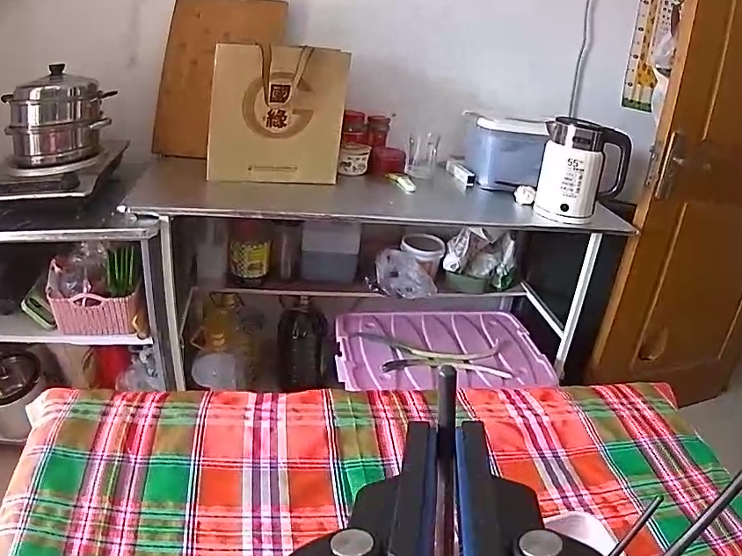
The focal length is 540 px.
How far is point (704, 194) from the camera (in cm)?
138.5
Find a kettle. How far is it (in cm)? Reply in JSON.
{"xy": [573, 170], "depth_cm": 120.1}
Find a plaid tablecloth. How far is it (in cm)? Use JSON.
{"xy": [192, 517], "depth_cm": 40.5}
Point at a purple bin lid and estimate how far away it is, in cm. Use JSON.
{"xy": [375, 354], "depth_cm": 134.3}
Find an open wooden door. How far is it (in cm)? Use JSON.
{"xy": [718, 104], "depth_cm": 125.2}
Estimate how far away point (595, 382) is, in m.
1.58
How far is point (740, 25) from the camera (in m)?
1.16
